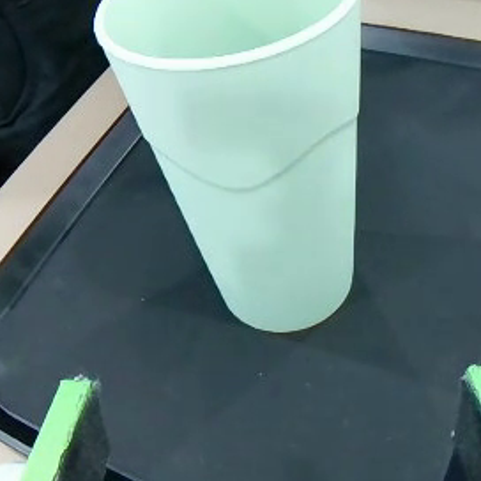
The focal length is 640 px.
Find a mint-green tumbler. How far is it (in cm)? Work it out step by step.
Position in the image: (218, 11)
Endpoints: (164, 175), (357, 82)
Apparent span = √((357 − 164)² + (175 − 82)²) = 214 px
Actual span ≈ 7.3 cm
Distance from the camera = focal length × actual span ÷ apparent span = 640 × 7.3 ÷ 214 = 21.8 cm
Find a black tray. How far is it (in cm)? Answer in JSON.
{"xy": [292, 453], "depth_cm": 25.7}
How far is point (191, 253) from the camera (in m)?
0.335
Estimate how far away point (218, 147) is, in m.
0.196
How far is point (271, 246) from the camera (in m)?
0.241
